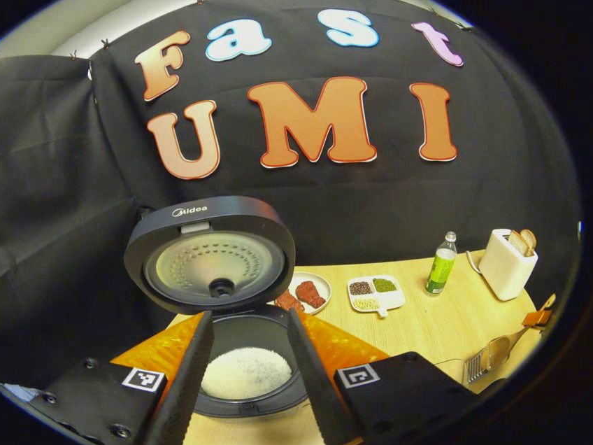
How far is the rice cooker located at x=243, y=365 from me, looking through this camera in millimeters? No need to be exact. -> 352 mm
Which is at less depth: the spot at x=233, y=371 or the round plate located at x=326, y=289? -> The spot at x=233, y=371
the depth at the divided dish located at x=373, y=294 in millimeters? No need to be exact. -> 593 mm
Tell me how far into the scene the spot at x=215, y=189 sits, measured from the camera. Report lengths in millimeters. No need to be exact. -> 754 mm
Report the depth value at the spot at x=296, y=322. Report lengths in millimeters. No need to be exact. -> 123 mm
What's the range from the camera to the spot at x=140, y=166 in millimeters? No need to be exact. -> 785 mm
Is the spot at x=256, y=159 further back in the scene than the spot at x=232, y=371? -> Yes
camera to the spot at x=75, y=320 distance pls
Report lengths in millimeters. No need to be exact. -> 420 mm
